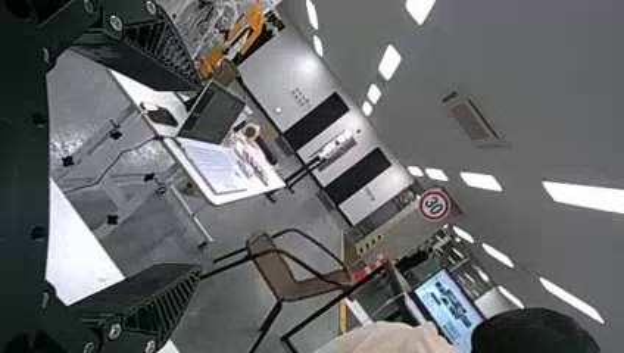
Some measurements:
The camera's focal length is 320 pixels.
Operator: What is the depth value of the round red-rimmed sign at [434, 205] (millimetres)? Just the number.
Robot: 4663
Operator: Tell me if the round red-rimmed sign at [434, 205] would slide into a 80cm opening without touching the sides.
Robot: yep
